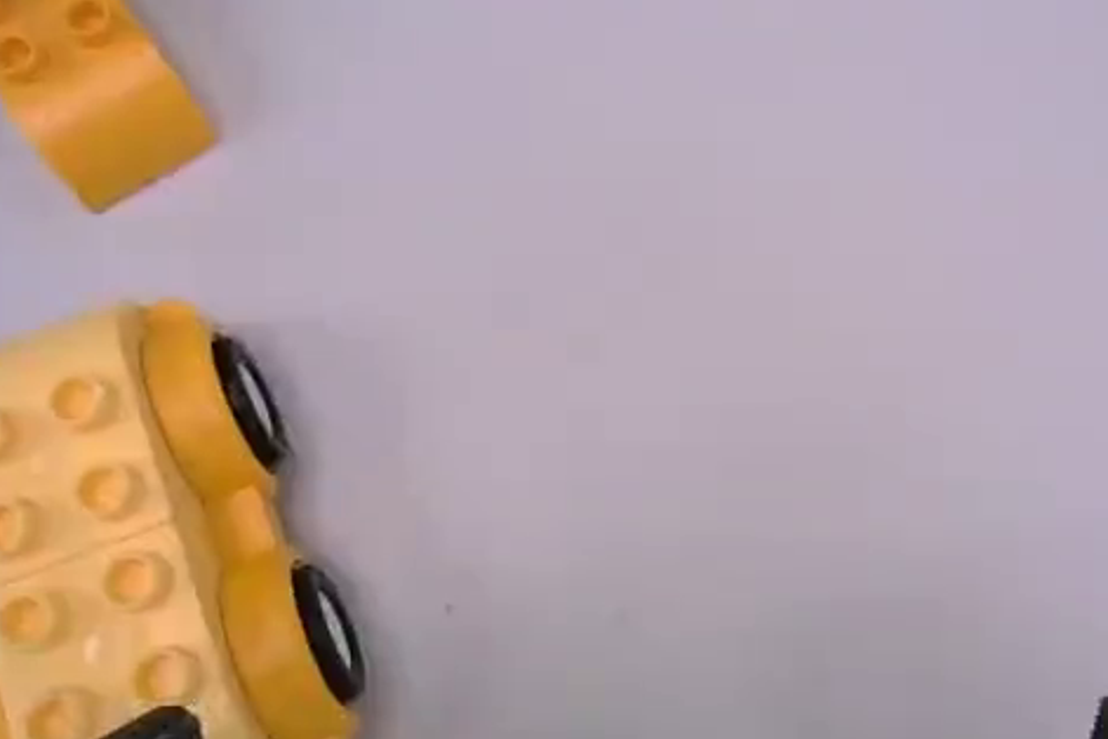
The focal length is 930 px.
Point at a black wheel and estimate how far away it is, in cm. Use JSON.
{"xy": [321, 610], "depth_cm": 16.4}
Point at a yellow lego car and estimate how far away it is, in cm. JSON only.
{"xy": [85, 464], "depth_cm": 15.0}
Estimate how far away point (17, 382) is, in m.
0.154
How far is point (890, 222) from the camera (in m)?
0.222
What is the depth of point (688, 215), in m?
0.217
